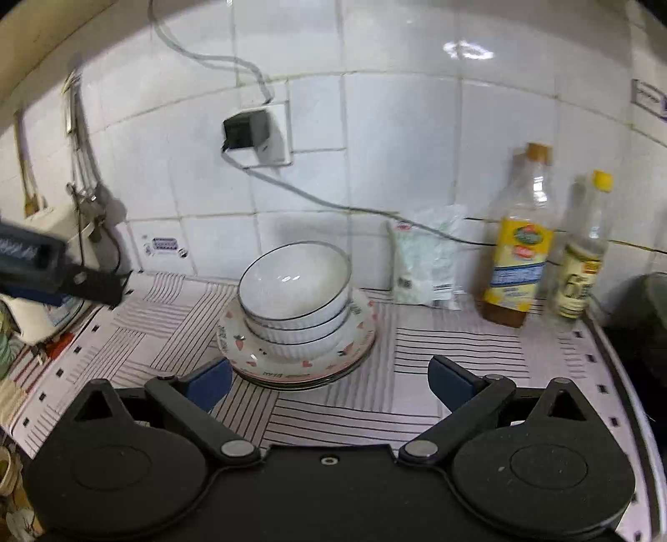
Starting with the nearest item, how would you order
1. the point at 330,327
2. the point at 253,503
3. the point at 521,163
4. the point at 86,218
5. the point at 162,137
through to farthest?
the point at 253,503 < the point at 330,327 < the point at 521,163 < the point at 162,137 < the point at 86,218

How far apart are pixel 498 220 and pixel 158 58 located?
1.954ft

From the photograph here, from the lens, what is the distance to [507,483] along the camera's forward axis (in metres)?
0.041

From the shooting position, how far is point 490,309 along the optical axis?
413mm

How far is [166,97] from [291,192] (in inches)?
10.71

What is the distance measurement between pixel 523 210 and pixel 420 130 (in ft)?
0.563

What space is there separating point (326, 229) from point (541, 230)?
0.314 m

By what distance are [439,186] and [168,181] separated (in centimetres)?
44.4

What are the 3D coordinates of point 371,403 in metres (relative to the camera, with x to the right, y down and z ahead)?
(0.046, 0.126, 0.322)

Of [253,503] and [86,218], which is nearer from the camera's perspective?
[253,503]

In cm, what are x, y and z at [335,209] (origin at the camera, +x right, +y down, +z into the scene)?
(0.9, -11.8, 44.8)

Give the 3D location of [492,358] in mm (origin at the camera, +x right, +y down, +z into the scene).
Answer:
(215, 92, 360)

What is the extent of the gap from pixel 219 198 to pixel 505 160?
1.455 feet

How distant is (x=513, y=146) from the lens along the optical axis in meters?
0.338

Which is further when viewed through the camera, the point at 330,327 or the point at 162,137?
the point at 162,137

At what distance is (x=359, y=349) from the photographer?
33.7 centimetres

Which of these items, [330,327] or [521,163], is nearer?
[330,327]

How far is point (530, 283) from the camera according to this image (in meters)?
0.359

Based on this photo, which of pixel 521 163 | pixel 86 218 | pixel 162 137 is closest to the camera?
pixel 521 163

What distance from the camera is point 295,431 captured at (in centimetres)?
29.7

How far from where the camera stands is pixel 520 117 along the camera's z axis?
1.022 feet

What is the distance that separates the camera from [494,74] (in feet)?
0.942

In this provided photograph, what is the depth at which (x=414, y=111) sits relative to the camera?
0.345 m
